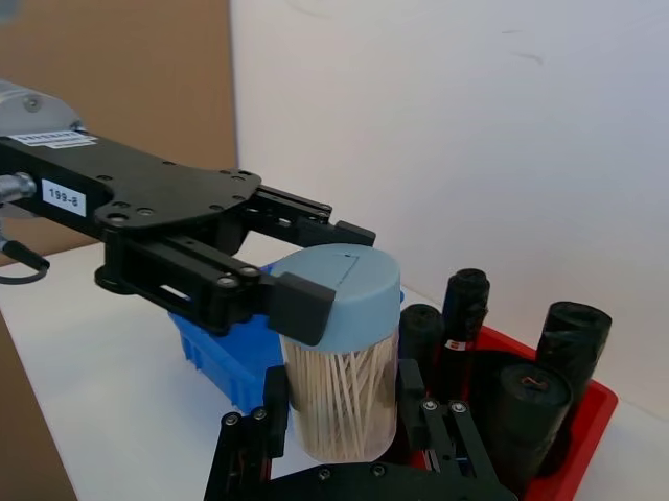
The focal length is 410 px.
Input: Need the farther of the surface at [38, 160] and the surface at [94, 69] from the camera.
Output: surface at [94, 69]
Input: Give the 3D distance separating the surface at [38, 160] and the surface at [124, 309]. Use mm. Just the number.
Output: 476
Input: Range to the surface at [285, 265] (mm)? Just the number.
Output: 146
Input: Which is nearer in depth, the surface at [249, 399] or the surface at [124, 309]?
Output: surface at [249, 399]
